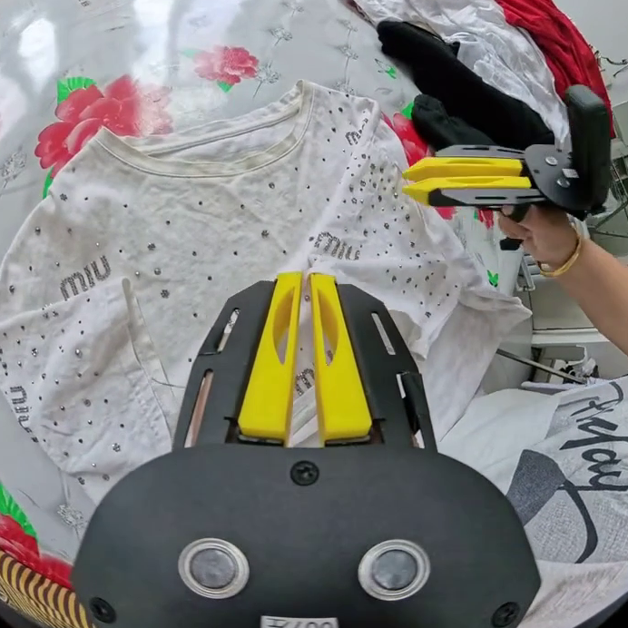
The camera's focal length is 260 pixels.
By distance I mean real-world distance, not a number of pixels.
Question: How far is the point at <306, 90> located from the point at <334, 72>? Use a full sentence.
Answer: Going straight from the point at <306, 90> to the point at <334, 72> covers 8.6 centimeters.

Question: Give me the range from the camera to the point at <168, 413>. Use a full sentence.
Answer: From the lens, the point at <168, 413> is about 15.4 centimeters away.

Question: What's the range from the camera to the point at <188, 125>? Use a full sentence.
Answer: Relative to the camera, the point at <188, 125> sits at a depth of 16.6 centimeters.

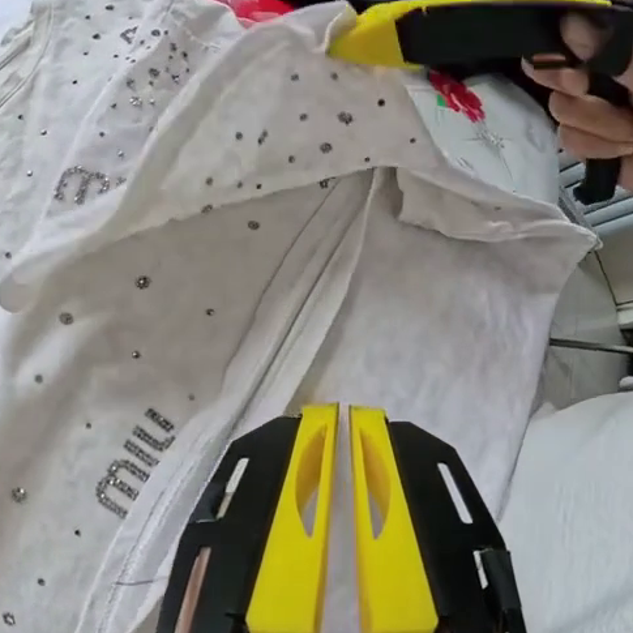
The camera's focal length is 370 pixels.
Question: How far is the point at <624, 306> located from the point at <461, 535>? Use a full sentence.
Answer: Going straight from the point at <624, 306> to the point at <461, 535> covers 268.4 centimeters.

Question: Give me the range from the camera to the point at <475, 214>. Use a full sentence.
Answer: From the lens, the point at <475, 214> is about 21.9 centimeters away.

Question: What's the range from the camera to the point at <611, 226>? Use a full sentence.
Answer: Relative to the camera, the point at <611, 226> sits at a depth of 170.9 centimeters.

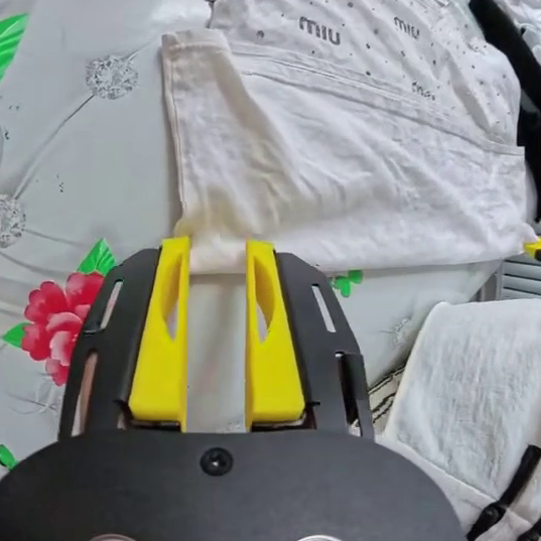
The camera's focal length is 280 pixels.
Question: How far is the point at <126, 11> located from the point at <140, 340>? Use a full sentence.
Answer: Going straight from the point at <126, 11> to the point at <140, 340> covers 20.0 centimeters.

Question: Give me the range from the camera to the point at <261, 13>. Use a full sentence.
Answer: From the lens, the point at <261, 13> is about 15.9 centimeters away.

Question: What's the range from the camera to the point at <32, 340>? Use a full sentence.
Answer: Relative to the camera, the point at <32, 340> sits at a depth of 12.5 centimeters.

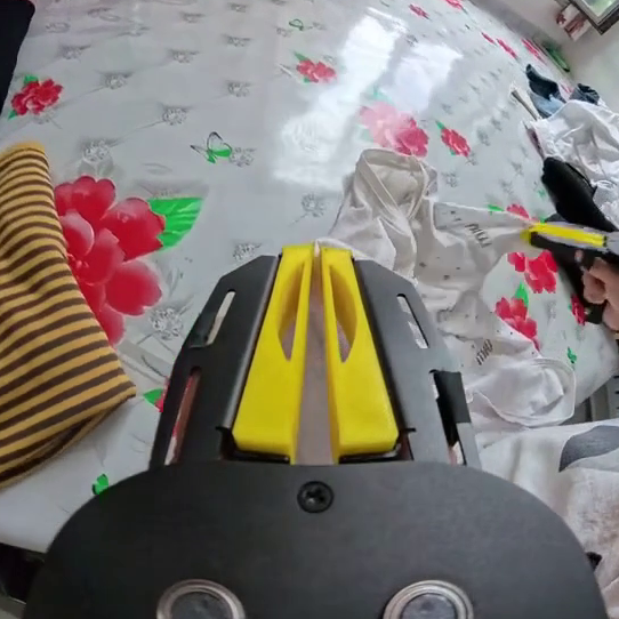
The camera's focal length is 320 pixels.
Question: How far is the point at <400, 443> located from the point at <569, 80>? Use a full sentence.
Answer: Going straight from the point at <400, 443> to the point at <569, 80> covers 233.4 centimeters.

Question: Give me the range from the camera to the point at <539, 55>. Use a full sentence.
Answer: From the lens, the point at <539, 55> is about 108.7 centimeters away.

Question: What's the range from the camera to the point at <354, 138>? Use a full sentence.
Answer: Relative to the camera, the point at <354, 138> sits at a depth of 42.5 centimeters.

